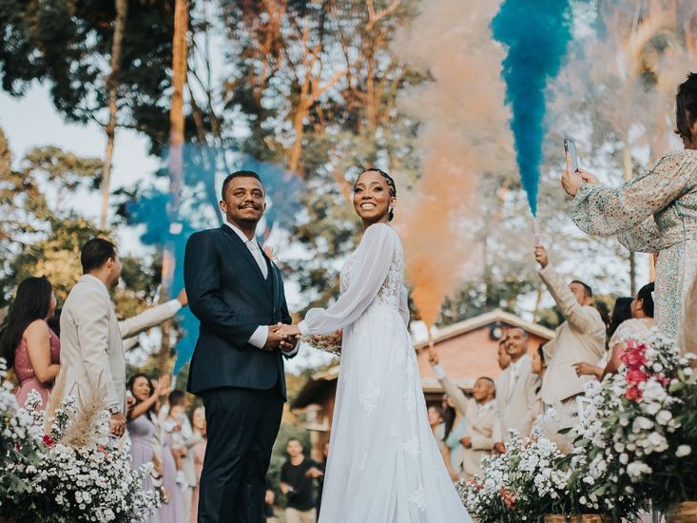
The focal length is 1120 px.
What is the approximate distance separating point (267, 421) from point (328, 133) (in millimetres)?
23414

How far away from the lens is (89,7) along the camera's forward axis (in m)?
29.9

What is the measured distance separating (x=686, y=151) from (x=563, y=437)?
6.79ft

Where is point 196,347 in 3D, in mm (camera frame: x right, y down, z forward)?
(-946, 535, 6945)

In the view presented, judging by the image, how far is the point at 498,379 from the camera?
12.5 meters

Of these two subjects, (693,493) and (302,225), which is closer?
(693,493)

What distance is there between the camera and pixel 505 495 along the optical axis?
7838mm

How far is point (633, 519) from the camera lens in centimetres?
643

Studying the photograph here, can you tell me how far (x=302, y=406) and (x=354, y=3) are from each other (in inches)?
440

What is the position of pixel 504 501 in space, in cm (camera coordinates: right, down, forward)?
(109, 169, 792)

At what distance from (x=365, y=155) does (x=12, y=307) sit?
21265 mm

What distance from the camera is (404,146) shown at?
2908 cm

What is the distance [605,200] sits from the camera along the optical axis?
593 cm

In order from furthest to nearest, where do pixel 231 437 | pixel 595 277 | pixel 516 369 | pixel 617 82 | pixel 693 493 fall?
pixel 595 277, pixel 617 82, pixel 516 369, pixel 231 437, pixel 693 493

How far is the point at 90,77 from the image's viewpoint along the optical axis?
2912 cm

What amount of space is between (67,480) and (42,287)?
202 centimetres

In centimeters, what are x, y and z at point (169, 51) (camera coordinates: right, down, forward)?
(-472, -554, 2947)

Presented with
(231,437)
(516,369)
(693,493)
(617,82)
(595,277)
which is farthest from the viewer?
(595,277)

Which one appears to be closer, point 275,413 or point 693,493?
point 693,493

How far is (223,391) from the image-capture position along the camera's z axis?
667cm

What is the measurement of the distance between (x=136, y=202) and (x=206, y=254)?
2179cm

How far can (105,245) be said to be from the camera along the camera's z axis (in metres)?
8.64

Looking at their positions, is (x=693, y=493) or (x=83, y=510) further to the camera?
(x=83, y=510)
